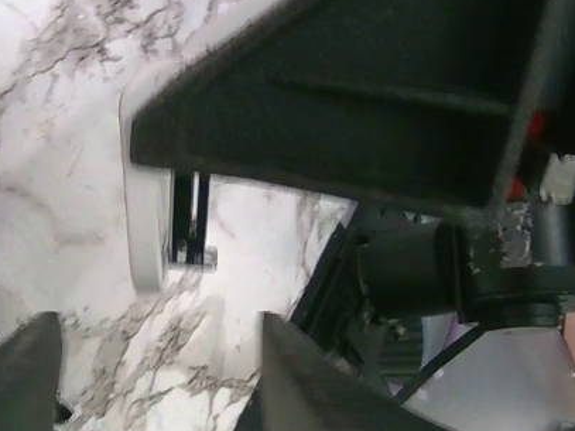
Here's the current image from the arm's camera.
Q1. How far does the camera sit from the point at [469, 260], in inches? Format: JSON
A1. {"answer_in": 14.5}

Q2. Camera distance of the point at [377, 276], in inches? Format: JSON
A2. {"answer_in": 16.5}

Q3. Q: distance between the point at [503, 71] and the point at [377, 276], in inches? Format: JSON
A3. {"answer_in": 11.8}

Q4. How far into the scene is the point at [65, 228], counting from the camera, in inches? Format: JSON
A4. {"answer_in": 10.0}

